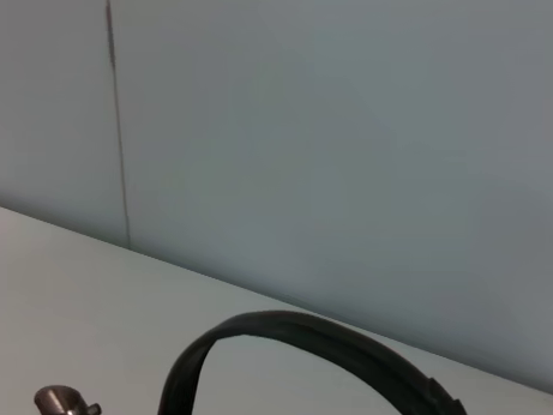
**Question:** How far away does point (203, 14) sit from the point where this was shot?
1) 0.529 metres 2) 1.017 metres 3) 0.275 metres 4) 1.958 metres
**Answer:** 1

**Question:** What's the length of the vector from point (367, 29) to point (203, 14)?
1) 0.021 metres 2) 0.137 metres 3) 0.040 metres 4) 0.074 metres
**Answer:** 2

**Question:** How far is point (367, 29) from where the picture was taken?
1) 0.286 metres 2) 0.451 metres 3) 0.181 metres 4) 0.115 metres
**Answer:** 2

**Question:** Guess how far point (436, 103) is from the lens.
1) 0.437 metres 2) 0.245 metres
**Answer:** 1

**Question:** How far does point (328, 139) lie from the point of view of this shot?
1) 0.073 metres 2) 0.493 metres 3) 0.138 metres 4) 0.261 metres
**Answer:** 2

